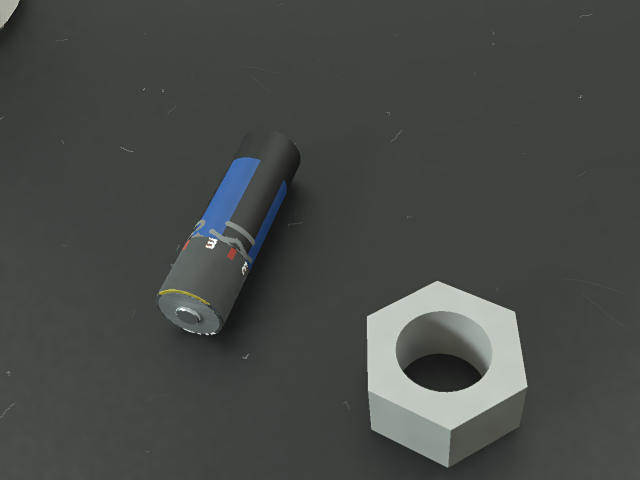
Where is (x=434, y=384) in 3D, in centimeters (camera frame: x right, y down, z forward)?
(3.1, 4.0, 21.6)

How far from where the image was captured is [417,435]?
0.642 ft

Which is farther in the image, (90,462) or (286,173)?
(286,173)

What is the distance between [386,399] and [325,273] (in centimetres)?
6.2

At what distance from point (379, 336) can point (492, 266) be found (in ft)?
0.18

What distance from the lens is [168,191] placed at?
27.5cm

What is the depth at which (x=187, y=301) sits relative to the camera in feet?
0.72

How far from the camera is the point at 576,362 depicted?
21.6 centimetres

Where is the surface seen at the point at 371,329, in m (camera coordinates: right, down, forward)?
(0.013, 0.023, 0.205)

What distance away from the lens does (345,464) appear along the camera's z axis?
0.20 metres

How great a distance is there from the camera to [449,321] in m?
0.21

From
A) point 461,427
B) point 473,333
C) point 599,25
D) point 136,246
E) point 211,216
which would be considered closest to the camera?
point 461,427

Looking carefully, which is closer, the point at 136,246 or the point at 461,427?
the point at 461,427

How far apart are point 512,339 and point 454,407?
0.03 m

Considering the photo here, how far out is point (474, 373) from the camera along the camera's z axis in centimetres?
21.7

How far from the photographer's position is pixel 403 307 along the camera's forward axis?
20.8cm
